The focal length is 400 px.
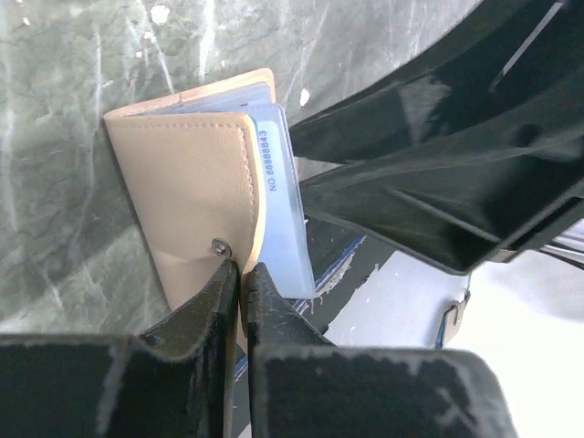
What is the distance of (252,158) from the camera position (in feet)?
0.372

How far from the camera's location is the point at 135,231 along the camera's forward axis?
0.167 metres

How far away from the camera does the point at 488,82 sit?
0.168 metres

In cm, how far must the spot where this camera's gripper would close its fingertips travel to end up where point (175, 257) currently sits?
3.2

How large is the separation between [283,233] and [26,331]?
0.104m

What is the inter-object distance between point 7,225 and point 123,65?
0.071 m

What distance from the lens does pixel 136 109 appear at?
152 millimetres

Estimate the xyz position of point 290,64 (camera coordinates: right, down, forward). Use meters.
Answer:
(-0.001, -0.087, 0.222)

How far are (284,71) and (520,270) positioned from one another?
94.2cm

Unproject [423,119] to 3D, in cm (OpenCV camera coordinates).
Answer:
(5.7, -4.3, 17.8)

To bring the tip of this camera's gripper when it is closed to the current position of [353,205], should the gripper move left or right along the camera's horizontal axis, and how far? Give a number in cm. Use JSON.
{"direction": "right", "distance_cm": 4.1}

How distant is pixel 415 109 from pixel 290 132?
0.178 ft

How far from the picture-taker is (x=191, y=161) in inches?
4.96

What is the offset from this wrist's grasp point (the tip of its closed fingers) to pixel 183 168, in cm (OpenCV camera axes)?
(-1.8, -3.5, -1.9)

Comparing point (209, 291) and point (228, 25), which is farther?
point (228, 25)

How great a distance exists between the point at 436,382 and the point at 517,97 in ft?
0.531

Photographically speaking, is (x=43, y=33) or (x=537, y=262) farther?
(x=537, y=262)

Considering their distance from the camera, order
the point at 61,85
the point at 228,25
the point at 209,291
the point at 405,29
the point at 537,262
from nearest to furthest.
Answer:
the point at 209,291, the point at 61,85, the point at 228,25, the point at 405,29, the point at 537,262

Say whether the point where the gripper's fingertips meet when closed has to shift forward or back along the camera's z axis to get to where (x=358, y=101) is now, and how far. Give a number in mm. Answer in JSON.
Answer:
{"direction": "forward", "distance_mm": 20}

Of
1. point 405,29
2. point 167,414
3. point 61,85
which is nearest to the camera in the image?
point 167,414

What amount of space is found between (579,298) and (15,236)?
1.082 meters

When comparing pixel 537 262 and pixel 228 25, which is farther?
pixel 537 262

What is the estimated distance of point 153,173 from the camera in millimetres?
138

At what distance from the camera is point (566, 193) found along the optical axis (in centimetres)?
13.3

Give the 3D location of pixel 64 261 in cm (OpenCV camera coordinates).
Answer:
(-8.8, 1.6, 14.4)

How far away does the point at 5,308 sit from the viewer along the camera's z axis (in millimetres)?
131

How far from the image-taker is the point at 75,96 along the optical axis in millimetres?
133
